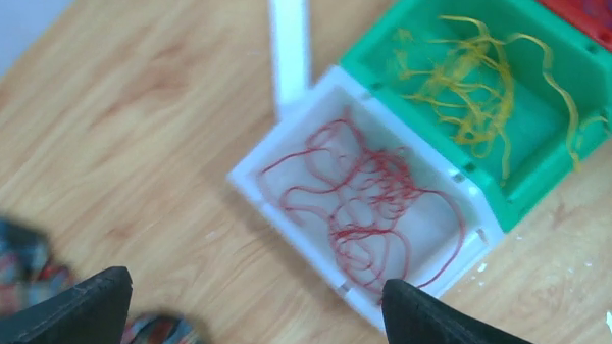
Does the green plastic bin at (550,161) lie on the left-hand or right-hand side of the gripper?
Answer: right
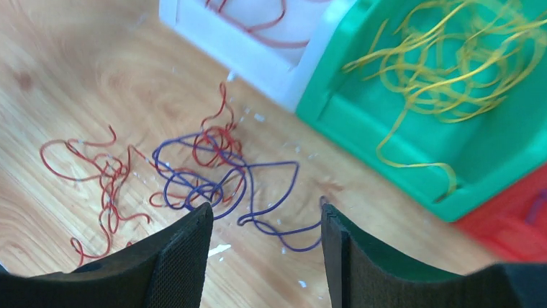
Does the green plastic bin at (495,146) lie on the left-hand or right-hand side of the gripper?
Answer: right
